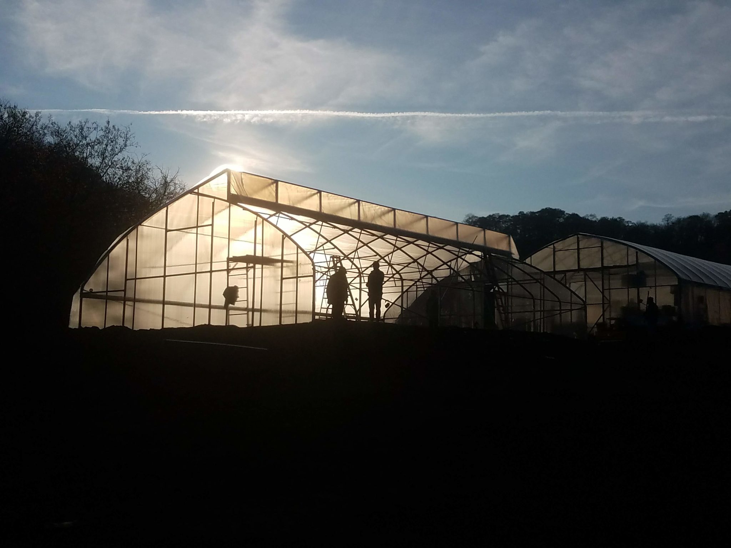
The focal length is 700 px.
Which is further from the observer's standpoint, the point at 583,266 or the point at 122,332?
the point at 583,266

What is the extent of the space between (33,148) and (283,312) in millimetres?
18748

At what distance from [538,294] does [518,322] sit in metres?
1.68

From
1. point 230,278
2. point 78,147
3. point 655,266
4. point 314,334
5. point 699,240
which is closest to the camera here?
point 314,334

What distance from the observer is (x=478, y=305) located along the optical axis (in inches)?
1086

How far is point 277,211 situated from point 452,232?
9.18m

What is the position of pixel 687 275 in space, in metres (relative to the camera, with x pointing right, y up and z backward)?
(13.83, -0.05, -29.84)

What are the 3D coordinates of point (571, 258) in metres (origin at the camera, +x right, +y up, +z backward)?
(9.75, 0.75, -32.81)

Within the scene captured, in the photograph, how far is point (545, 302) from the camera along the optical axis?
28406 millimetres

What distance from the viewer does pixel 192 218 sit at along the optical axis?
867 inches

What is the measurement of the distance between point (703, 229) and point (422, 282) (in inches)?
2104

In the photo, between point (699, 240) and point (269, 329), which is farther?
point (699, 240)

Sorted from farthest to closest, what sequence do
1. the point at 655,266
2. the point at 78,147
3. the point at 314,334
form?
the point at 78,147 → the point at 655,266 → the point at 314,334

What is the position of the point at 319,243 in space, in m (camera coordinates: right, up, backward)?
(-1.67, 1.11, -25.31)

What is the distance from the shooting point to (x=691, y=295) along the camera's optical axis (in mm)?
29750

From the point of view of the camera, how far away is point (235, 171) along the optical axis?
20.5 metres

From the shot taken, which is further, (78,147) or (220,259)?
(78,147)

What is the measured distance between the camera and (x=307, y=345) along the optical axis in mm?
15125

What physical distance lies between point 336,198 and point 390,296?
20.8ft

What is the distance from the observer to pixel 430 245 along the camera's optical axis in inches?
1082

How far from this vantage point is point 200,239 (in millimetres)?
21828

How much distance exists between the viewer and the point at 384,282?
2498 centimetres

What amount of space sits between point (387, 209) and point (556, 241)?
1143 centimetres
